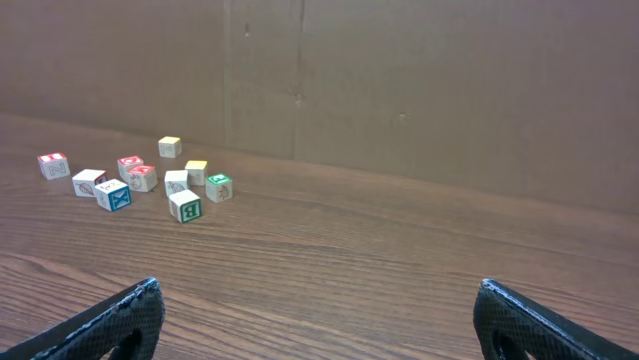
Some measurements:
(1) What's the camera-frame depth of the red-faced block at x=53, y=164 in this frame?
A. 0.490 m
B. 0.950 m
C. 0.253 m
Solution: A
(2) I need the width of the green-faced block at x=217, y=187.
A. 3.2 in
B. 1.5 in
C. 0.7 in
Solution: B
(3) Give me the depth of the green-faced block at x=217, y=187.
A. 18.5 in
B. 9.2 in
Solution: A
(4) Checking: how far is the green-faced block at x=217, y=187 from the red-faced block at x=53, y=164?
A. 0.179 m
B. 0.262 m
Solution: B
